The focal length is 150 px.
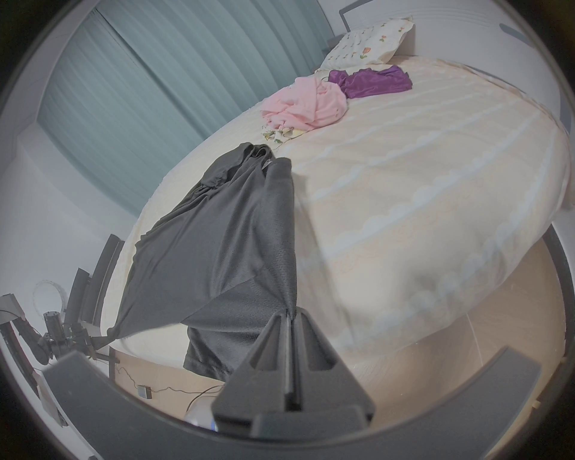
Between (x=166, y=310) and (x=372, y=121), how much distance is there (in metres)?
0.484

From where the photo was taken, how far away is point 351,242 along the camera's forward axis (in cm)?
13.5

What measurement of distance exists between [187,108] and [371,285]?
6.083ft

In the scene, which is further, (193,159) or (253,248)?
(193,159)

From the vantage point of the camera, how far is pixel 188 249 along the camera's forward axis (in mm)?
247

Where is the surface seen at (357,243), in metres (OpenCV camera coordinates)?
(0.063, 0.012, 0.132)

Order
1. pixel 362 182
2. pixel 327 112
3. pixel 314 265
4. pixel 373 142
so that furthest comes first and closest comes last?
pixel 327 112 > pixel 373 142 > pixel 362 182 > pixel 314 265

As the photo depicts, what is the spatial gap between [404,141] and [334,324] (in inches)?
9.62

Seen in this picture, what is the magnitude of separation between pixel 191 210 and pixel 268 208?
25.0cm

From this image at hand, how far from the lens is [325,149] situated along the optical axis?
23.3 centimetres

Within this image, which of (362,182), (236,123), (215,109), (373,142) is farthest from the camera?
(215,109)

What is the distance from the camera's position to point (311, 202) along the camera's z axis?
0.185m

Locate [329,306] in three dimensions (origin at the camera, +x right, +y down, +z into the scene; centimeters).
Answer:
(3.5, 6.2, 11.6)

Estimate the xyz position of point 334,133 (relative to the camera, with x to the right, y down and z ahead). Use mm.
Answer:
(88, -177, 250)

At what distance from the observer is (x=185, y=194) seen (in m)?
0.465

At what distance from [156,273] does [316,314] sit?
0.337m

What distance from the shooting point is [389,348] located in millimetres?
83

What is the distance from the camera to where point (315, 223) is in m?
0.166

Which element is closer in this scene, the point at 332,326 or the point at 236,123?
the point at 332,326

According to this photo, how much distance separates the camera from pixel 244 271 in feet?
0.536

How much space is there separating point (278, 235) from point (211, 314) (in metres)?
0.120

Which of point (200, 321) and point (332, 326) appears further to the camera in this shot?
point (200, 321)

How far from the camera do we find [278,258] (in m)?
0.127
